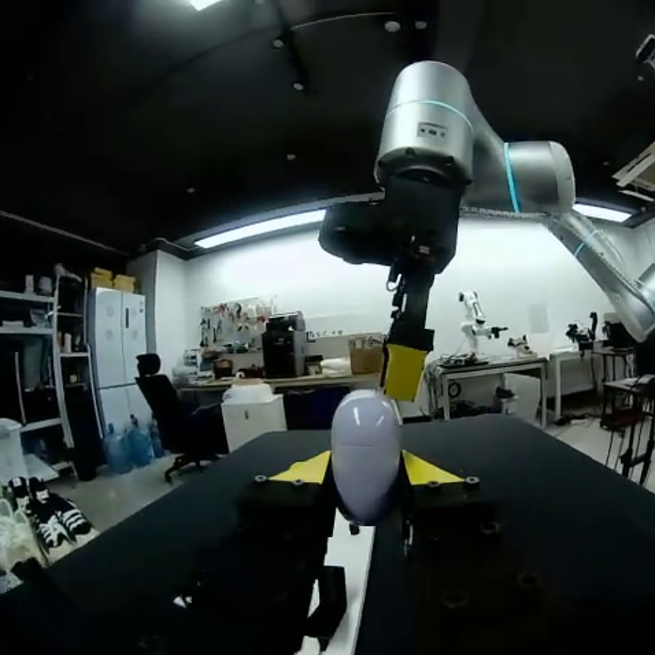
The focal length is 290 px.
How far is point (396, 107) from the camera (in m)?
0.219
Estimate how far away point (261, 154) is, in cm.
253.2
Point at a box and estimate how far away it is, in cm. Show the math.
Pixel: (365, 350)
Endpoints: (364, 338), (368, 373)
Span in pixels = √((368 − 364)² + (373 − 338)²) = 35 px
Physical span ≈ 31.4 cm
Depth = focal length × physical span ÷ span in pixels = 290 × 31.4 ÷ 35 = 260.2 cm
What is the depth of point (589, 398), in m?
2.861
